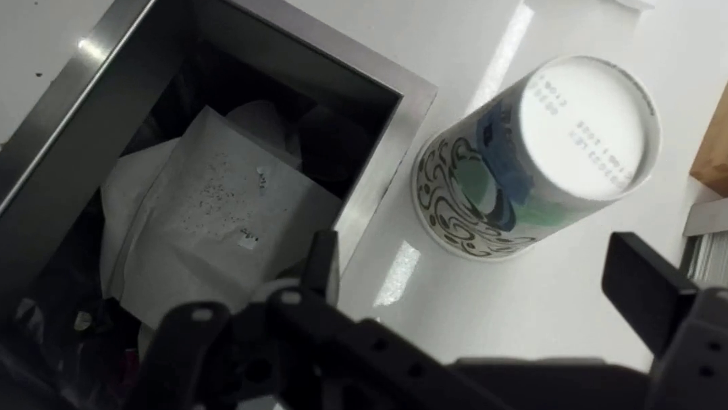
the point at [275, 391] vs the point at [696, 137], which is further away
point at [696, 137]
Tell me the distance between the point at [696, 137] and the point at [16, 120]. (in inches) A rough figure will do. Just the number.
16
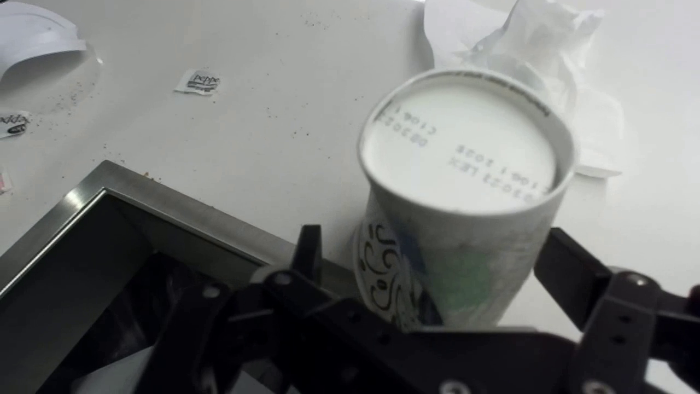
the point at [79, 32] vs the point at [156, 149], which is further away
point at [79, 32]
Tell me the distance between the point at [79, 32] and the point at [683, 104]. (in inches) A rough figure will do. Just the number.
18
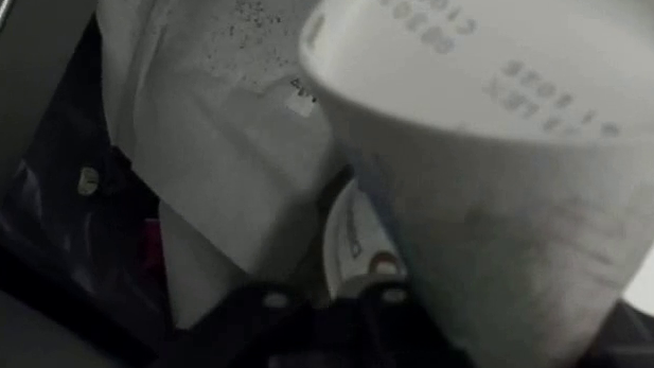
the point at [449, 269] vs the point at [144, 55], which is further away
point at [144, 55]
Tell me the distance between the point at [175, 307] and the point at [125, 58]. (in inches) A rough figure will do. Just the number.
6
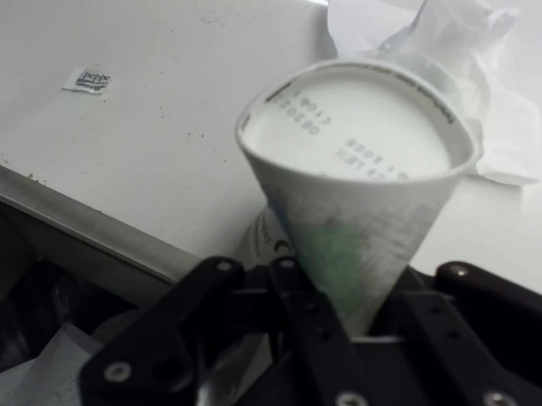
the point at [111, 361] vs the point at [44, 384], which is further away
point at [44, 384]
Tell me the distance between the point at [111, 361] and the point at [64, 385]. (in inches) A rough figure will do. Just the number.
11
